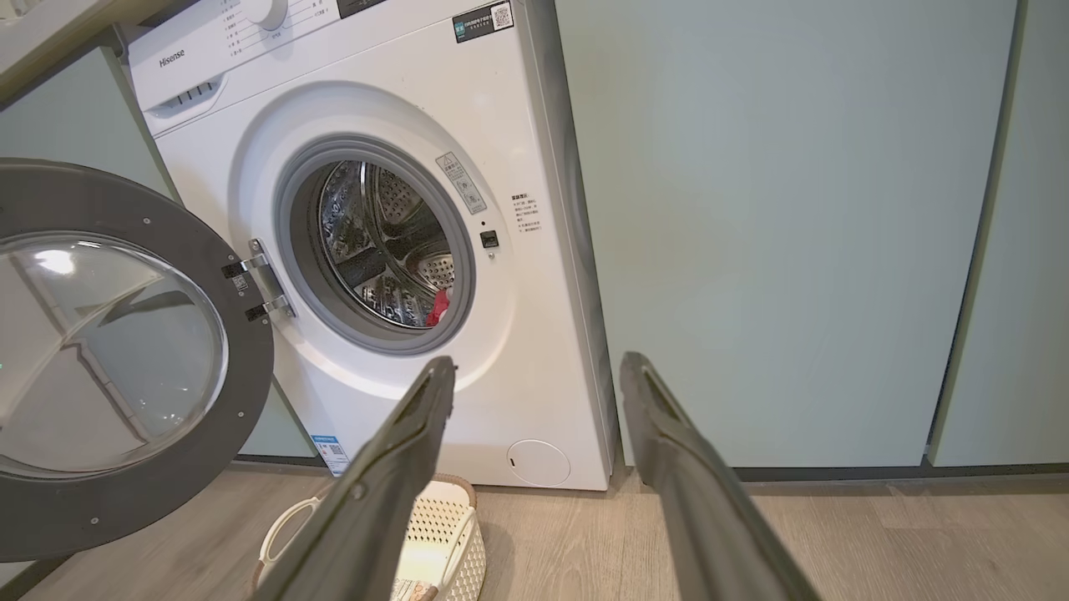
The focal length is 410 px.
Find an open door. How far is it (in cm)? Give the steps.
Location: (118, 360)
Opposite edges: (136, 183), (136, 530)
Size in pixels = 530 - 183 = 347 px
Physical size ≈ 45.1 cm
Depth = focal length · physical size / size in pixels = 410 · 45.1 / 347 = 53.3 cm
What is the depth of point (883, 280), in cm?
45.8
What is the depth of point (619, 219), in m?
0.493
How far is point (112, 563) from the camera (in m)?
0.840
